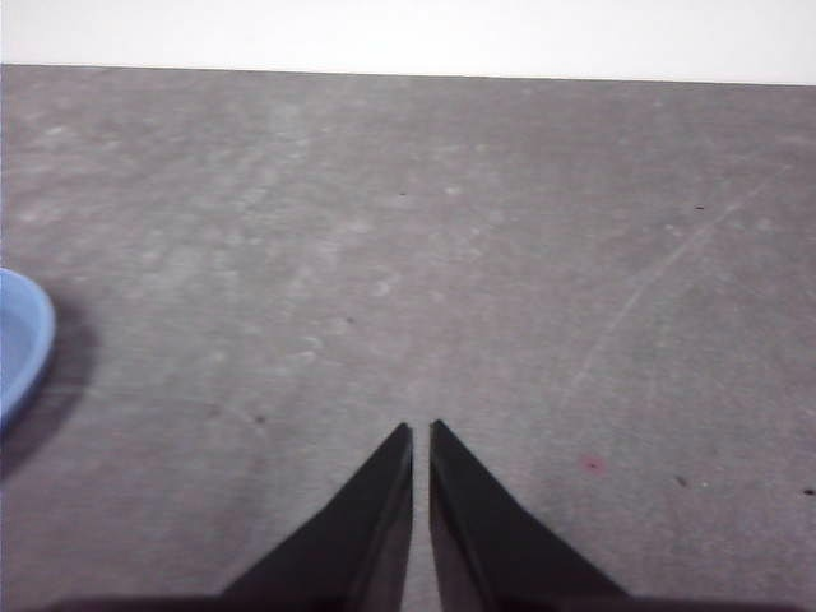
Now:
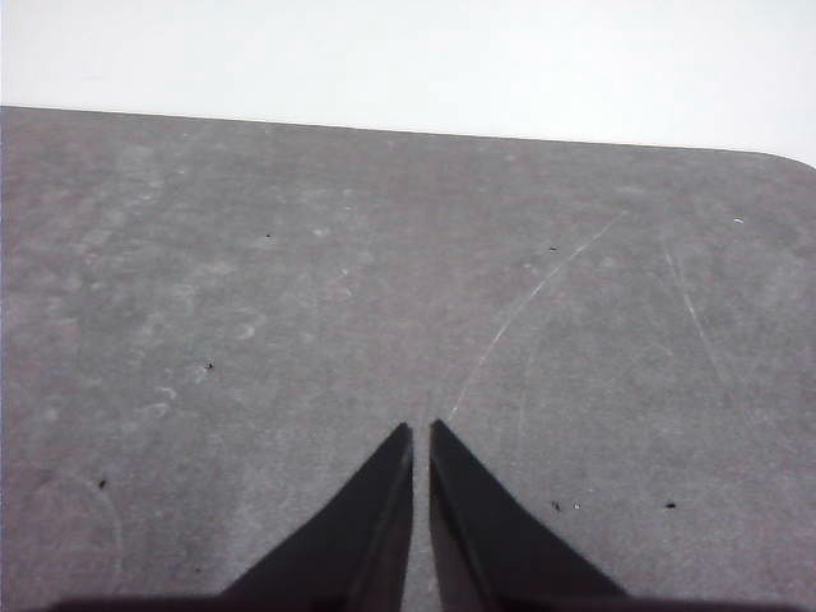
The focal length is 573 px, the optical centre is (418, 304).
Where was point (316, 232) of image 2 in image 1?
[448, 190]
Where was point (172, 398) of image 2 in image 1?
[318, 347]
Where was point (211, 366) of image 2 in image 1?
[350, 320]
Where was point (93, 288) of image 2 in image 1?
[251, 243]
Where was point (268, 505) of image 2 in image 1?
hidden
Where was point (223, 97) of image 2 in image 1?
[363, 52]
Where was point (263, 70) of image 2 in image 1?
[401, 23]
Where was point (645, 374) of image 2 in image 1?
[796, 351]
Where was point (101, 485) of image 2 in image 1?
[259, 421]
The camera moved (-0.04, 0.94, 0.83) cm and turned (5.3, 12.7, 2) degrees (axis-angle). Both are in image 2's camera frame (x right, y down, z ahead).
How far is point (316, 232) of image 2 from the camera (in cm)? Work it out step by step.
Same point in image 1: (448, 190)
Lens distortion: small
Corrected for the turn = (448, 190) rotated by (-5.3, -12.7, -2) degrees = (317, 245)
Parallax in y = 245 - 232 = 13 px
Pixels from centre = 245 - 304 = -59 px
Depth = (focal length × move down - pixels from centre × move ahead) / parallax = (573 × 0.94 - (-59) × 0.83) / 13 = (538.62 - (-48.97)) / 13 = 587.59 / 13 = 45.2 cm
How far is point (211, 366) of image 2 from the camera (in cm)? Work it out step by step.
Same point in image 1: (350, 320)
Lens distortion: small
Corrected for the turn = (350, 320) rotated by (-5.3, -12.7, -2) degrees = (216, 381)
Parallax in y = 381 - 366 = 15 px
Pixels from centre = 381 - 304 = 77 px
Depth = (focal length × move down - pixels from centre × move ahead) / parallax = (573 × 0.94 - 77 × 0.83) / 15 = (538.62 - 63.91) / 15 = 474.71 / 15 = 31.6 cm
